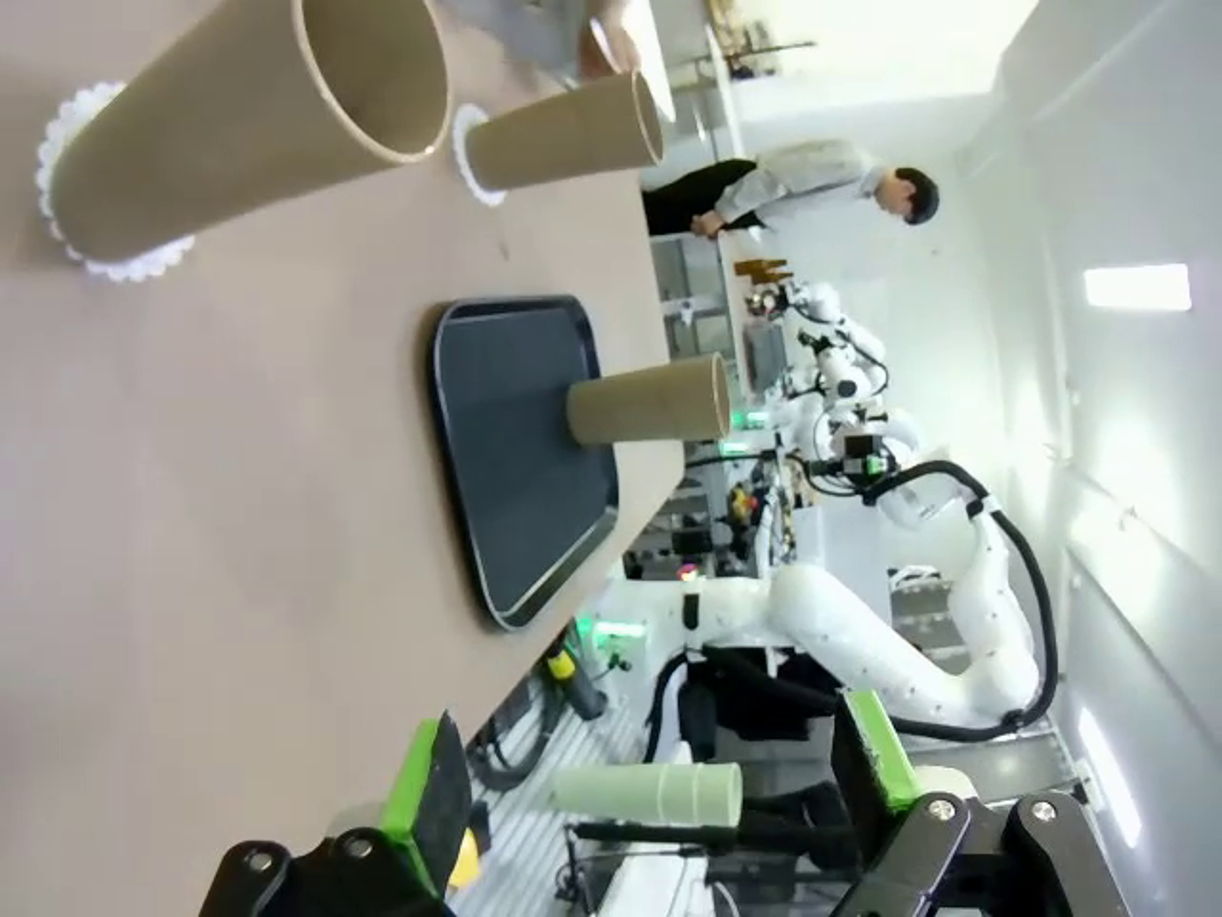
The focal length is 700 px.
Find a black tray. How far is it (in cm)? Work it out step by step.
Location: (531, 495)
Opposite edges: (500, 300), (552, 596)
Apparent size = sqrt((552 - 500)**2 + (596 - 300)**2) = 301 px
Real size ~ 26.2 cm
Distance from the camera = focal length * real size / apparent size = 700 * 26.2 / 301 = 60.9 cm
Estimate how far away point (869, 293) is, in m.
4.870
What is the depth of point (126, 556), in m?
0.241
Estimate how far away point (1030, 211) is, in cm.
321.6
